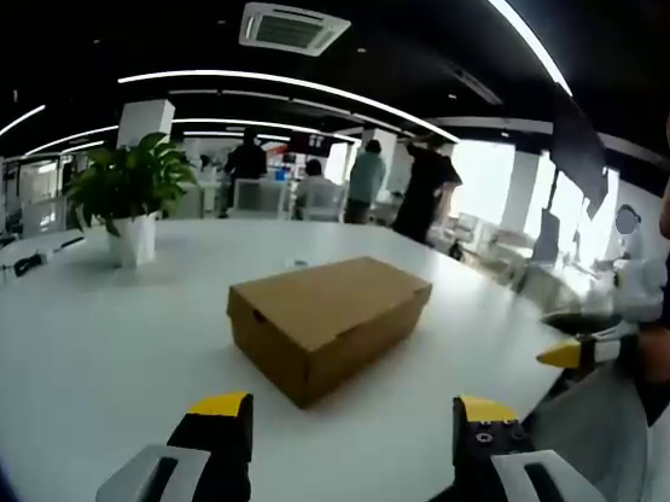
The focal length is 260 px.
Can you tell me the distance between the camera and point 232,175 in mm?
2638

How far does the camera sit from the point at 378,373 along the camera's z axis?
12.66 inches

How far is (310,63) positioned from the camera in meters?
3.209

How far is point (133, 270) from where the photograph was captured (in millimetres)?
477

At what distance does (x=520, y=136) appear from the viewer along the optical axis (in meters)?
3.530

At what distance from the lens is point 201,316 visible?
1.246 feet

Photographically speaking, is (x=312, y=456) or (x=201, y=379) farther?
(x=201, y=379)

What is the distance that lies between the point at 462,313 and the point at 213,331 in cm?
53.3

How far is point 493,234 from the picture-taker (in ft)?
13.525

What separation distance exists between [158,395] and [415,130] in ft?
20.879

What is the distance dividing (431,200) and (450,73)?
6.482 feet

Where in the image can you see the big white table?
[88,350]

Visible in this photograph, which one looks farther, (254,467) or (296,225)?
(296,225)

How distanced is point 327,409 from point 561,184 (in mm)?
4912

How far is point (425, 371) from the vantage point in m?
0.334

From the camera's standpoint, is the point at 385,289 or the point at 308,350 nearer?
the point at 308,350

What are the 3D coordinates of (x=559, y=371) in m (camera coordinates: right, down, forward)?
(0.459, 0.235, 0.324)

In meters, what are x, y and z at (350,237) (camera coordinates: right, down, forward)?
(0.067, -0.059, 1.091)
